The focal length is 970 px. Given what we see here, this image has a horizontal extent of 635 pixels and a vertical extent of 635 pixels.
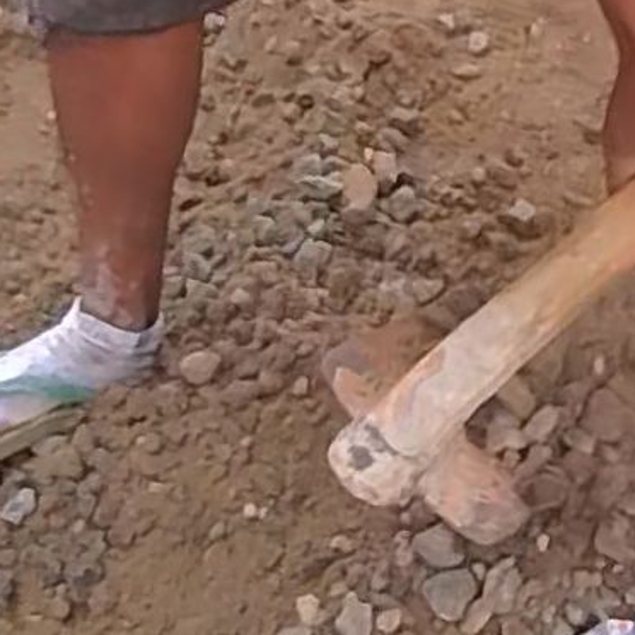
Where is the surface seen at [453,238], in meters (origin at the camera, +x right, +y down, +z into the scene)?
(0.138, -0.079, 0.989)

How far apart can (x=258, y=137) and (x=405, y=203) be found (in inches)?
7.47

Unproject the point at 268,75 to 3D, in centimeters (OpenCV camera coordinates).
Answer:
(-4.8, -25.6, 111.0)

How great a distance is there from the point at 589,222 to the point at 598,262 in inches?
0.90

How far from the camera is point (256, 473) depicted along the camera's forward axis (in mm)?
828

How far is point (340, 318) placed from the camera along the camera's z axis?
2.971 ft

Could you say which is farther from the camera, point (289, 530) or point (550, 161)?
point (550, 161)

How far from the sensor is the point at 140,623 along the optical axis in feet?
2.581

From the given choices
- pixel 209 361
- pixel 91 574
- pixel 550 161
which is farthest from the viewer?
pixel 550 161

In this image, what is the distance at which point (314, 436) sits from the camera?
828mm

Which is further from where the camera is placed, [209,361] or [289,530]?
[209,361]

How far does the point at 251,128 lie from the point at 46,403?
0.406 m

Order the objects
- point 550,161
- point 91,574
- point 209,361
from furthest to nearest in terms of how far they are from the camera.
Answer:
point 550,161 → point 209,361 → point 91,574

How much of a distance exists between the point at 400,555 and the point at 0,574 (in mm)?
322

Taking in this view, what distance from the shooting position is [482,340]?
53.3 centimetres

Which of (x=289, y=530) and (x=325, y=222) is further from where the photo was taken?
(x=325, y=222)

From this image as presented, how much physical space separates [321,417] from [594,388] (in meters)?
0.257

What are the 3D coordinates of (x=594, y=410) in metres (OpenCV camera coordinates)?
(0.193, 0.064, 0.656)

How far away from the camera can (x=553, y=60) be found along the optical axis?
1.157 m

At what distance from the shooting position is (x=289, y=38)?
3.641 ft

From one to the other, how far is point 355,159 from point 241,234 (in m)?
0.147

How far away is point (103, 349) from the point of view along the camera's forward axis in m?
0.848

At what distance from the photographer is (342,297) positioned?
3.061 ft
